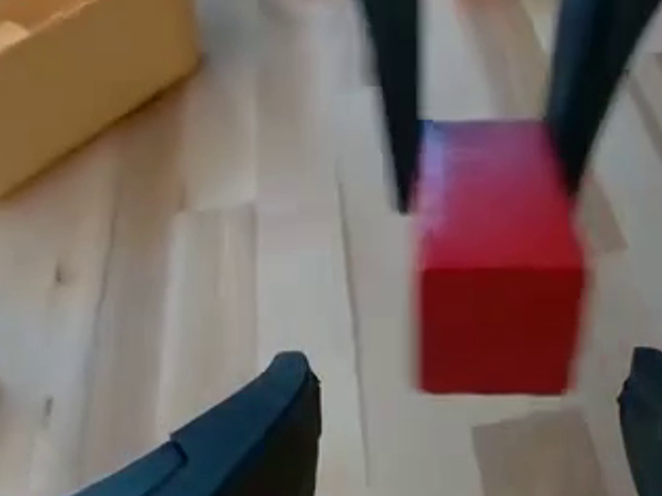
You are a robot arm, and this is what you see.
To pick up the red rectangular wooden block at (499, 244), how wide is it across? Probably around 2.7 centimeters.
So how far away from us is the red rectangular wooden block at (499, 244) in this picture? About 11.5 centimeters from the camera.
